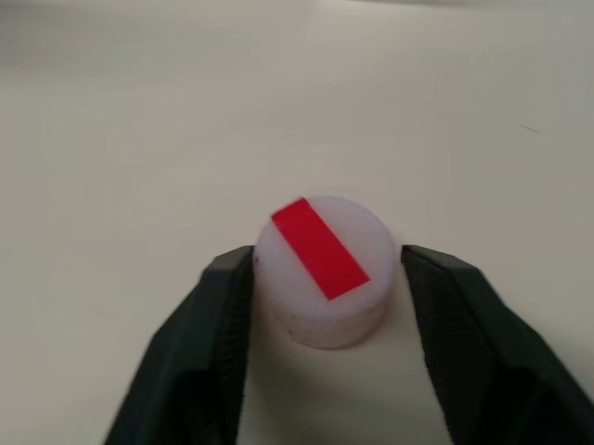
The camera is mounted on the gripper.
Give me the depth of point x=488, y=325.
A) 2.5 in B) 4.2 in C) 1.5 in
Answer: A) 2.5 in
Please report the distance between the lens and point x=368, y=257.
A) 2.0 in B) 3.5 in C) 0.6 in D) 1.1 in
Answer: B) 3.5 in
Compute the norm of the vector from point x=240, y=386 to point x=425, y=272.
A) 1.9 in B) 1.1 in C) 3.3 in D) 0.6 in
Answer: A) 1.9 in
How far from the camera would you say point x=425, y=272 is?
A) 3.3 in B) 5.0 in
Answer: A) 3.3 in
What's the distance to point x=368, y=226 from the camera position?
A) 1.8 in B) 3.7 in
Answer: B) 3.7 in
